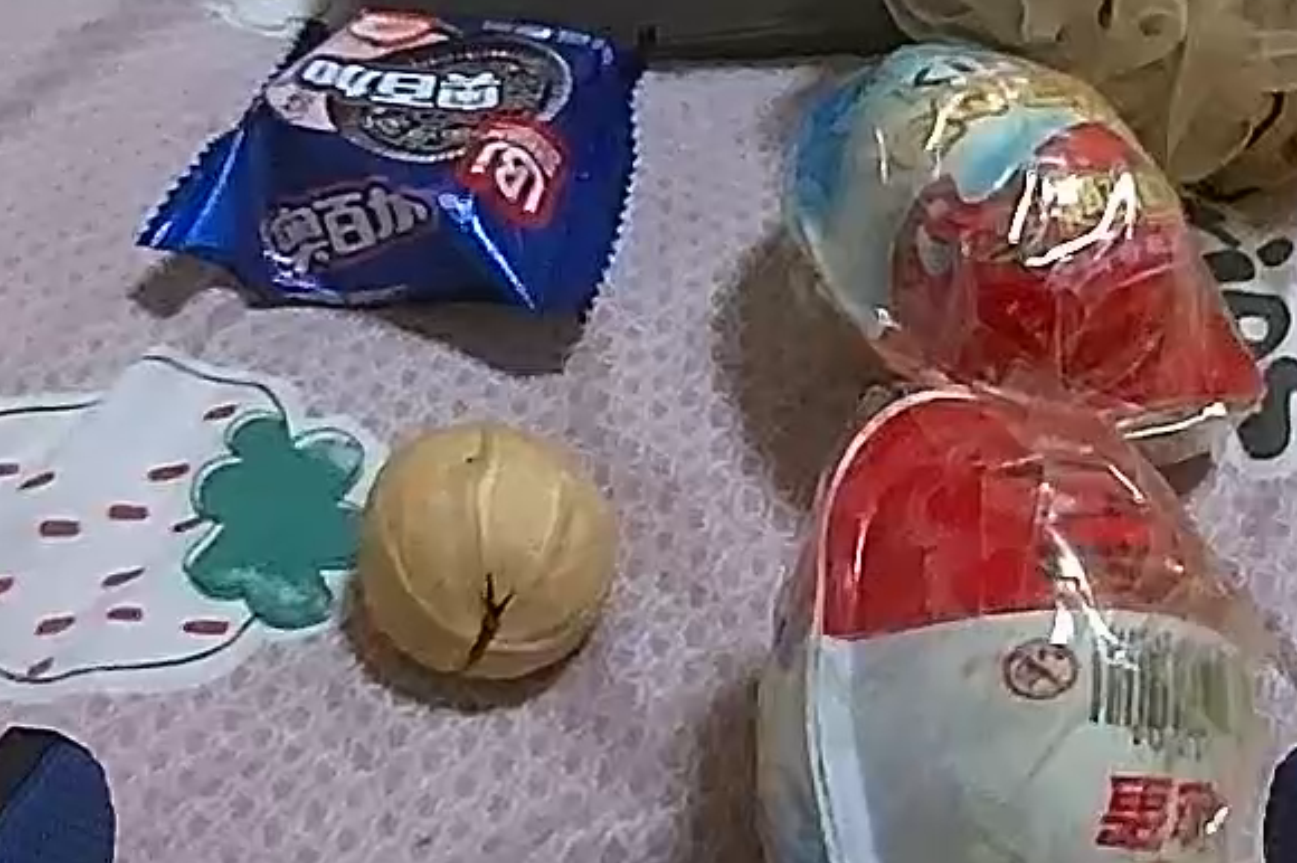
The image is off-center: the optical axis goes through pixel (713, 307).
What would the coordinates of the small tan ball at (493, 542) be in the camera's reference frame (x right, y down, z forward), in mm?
(-25, 24, 166)

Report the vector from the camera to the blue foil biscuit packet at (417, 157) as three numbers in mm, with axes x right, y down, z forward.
(-45, -29, 214)

